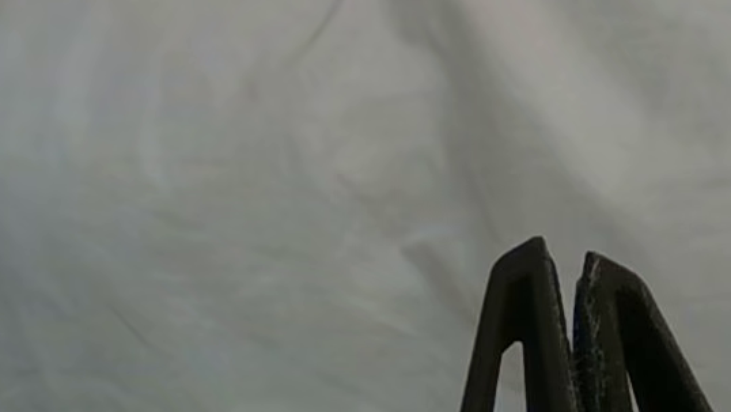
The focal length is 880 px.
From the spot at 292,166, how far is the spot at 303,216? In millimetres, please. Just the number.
18
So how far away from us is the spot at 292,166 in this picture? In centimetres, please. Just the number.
31.4
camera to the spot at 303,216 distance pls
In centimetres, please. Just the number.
31.2
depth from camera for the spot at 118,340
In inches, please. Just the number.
12.3
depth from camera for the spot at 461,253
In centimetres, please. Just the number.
30.7
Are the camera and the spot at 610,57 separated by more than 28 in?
nope
